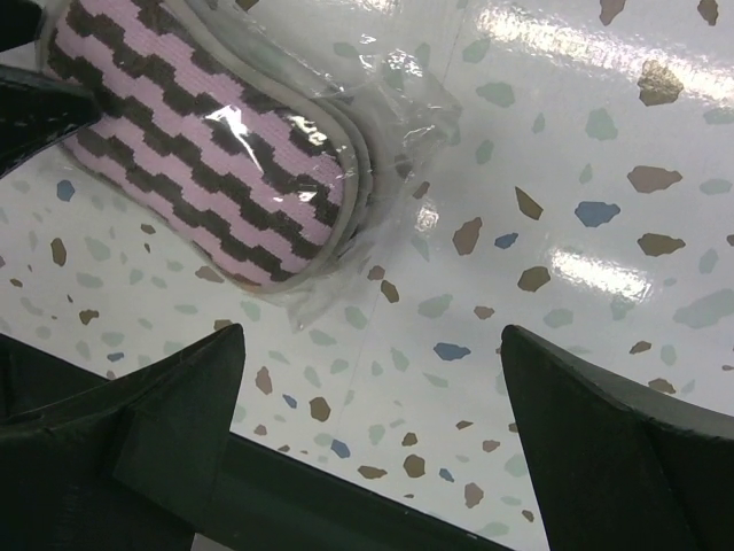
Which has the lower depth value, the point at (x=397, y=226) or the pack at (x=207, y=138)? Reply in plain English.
Looks like the pack at (x=207, y=138).
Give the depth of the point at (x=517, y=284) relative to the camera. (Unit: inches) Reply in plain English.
It's roughly 9.0 in from the lens.
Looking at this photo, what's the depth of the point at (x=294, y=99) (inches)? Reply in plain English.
The depth is 6.8 in.
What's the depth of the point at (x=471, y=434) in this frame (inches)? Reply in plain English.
The camera is 10.6 in from the point at (x=471, y=434).
